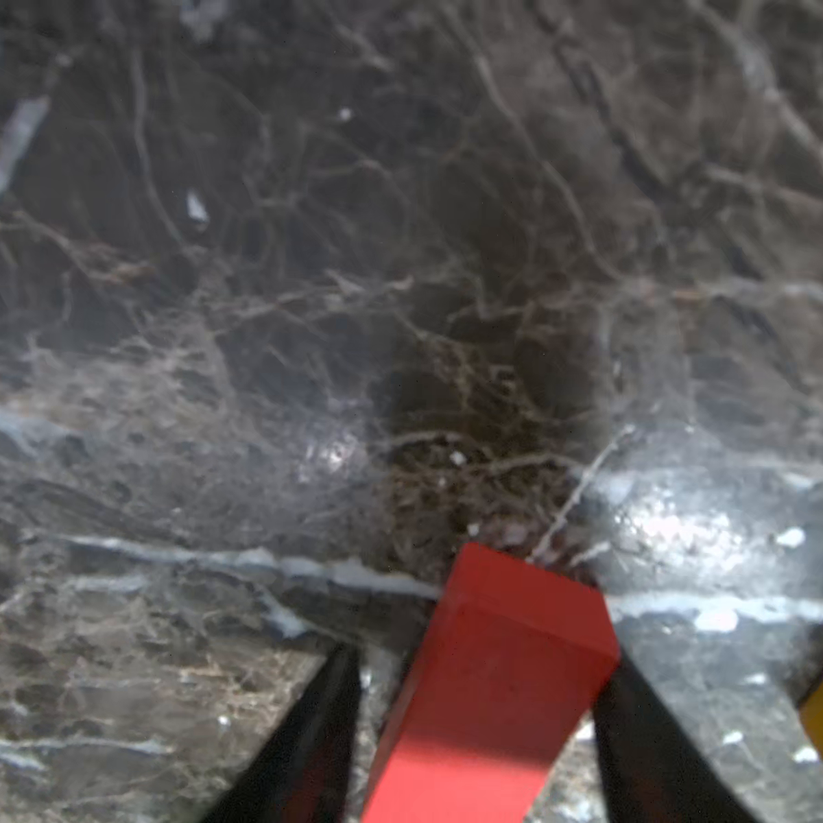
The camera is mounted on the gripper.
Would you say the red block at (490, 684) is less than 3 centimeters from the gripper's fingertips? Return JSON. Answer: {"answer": true}
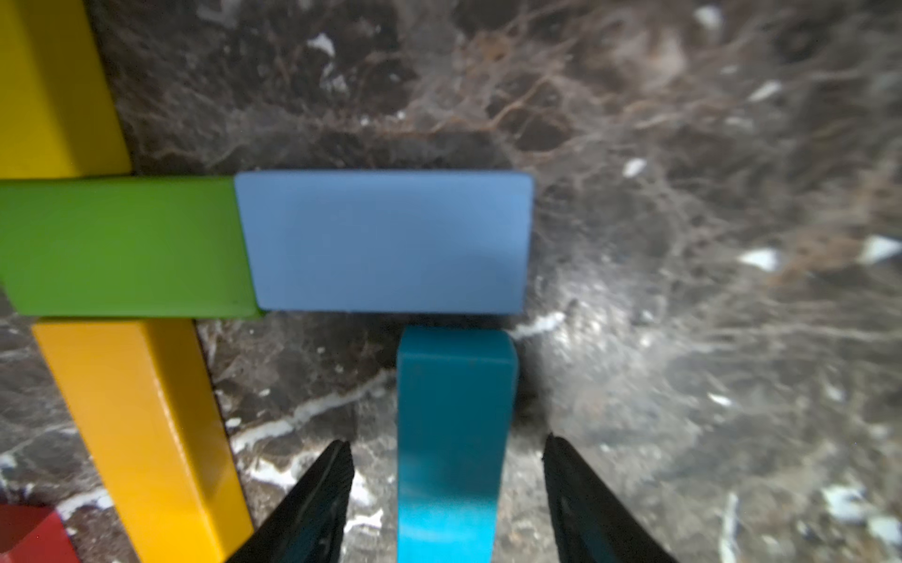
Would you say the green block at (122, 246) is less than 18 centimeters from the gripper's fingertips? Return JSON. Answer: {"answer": true}
